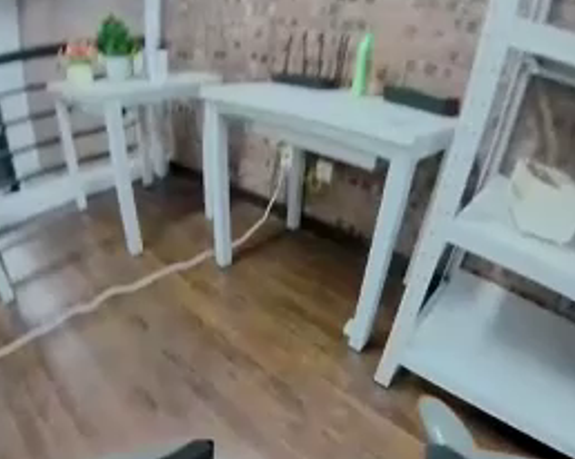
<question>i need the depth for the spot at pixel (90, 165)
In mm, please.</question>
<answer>I'd estimate 2331 mm.</answer>
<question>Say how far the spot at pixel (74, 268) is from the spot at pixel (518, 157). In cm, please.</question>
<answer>Around 192.8 cm, point to point.</answer>
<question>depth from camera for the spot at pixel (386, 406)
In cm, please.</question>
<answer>Depth: 93.3 cm.</answer>
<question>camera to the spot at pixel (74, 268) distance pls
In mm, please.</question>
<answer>Approximately 1465 mm.</answer>
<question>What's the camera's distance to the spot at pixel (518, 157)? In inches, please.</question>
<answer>Looks like 42.1 in.</answer>
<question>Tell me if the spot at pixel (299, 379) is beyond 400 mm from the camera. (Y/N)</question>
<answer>Y</answer>
